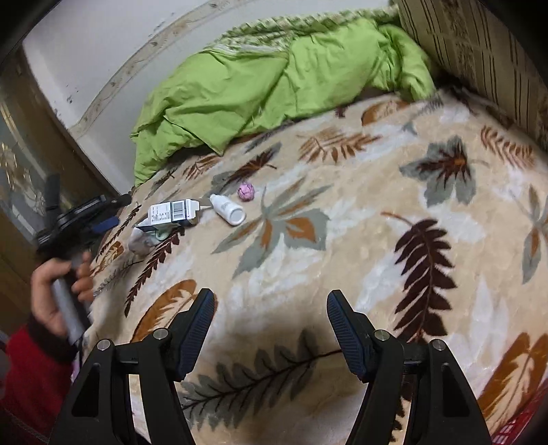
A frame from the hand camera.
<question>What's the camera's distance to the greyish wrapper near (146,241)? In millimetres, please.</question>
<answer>346mm</answer>
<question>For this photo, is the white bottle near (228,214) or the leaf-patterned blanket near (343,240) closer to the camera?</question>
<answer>the leaf-patterned blanket</answer>
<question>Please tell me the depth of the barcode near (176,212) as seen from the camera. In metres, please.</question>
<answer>0.322m</answer>
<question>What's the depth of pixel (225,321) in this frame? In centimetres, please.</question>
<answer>20.3cm</answer>
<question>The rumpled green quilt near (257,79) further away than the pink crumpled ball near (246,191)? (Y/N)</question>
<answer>Y</answer>
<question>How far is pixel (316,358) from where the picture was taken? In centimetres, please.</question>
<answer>14.3cm</answer>
